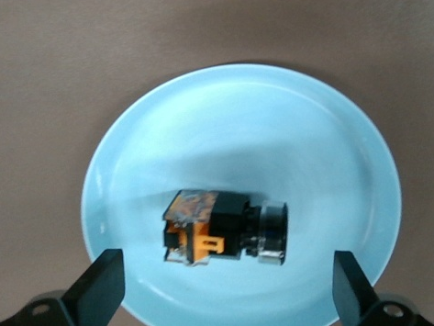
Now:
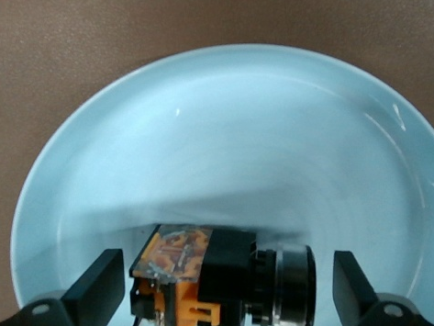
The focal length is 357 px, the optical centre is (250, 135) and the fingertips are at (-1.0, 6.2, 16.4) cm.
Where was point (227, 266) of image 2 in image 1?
[228, 214]
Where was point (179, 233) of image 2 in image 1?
[194, 195]
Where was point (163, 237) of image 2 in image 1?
[184, 197]
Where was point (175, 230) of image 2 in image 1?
[192, 193]
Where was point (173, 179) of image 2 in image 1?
[191, 157]
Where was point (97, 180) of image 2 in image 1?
[138, 158]
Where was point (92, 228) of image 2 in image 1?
[134, 193]
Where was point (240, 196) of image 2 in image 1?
[238, 169]
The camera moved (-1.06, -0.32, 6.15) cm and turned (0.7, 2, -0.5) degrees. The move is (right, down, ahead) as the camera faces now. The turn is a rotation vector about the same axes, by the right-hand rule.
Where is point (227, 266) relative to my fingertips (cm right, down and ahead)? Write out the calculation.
In image 1: (228, 214)
Lens distortion: small
Without the rotation = (228, 214) rotated by (-0.7, -2, 0.5) degrees = (215, 219)
Shift in y = 219 - 266 = -47 px
Pixels from centre = 219 - 135 = 84 px
Depth = (focal length × move down - pixels from centre × move ahead) / shift = (357 × (-0.32) - 84 × 6.15) / (-47) = (-114.24 - 516.6) / (-47) = -630.84 / (-47) = 13.4 cm
Right of the camera = (x - centre x) × depth / focal length = (227 - 250) × 13.4 / 357 = -0.9 cm
Down from the camera = (y - centre y) × depth / focal length = (266 - 135) × 13.4 / 357 = 4.9 cm
Offset = (right, down, depth) - fingertips = (-0.9, 4.9, 13.4) - (-1.0, 6.2, 16.4) = (0.1, -1.3, -3.0) cm
Between the fingers? maybe
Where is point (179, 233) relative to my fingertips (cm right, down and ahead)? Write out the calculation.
In image 1: (194, 195)
Lens distortion: small
Without the rotation = (194, 195) rotated by (-0.7, -2, 0.5) degrees = (180, 199)
Shift in y = 199 - 233 = -34 px
Pixels from centre = 199 - 135 = 64 px
Depth = (focal length × move down - pixels from centre × move ahead) / shift = (357 × (-0.32) - 64 × 6.15) / (-34) = (-114.24 - 393.6) / (-34) = -507.84 / (-34) = 14.9 cm
Right of the camera = (x - centre x) × depth / focal length = (179 - 250) × 14.9 / 357 = -3.0 cm
Down from the camera = (y - centre y) × depth / focal length = (233 - 135) × 14.9 / 357 = 4.1 cm
Offset = (right, down, depth) - fingertips = (-3.0, 4.1, 14.9) - (-1.0, 6.2, 16.4) = (-2.0, -2.1, -1.5) cm
Between the fingers? no
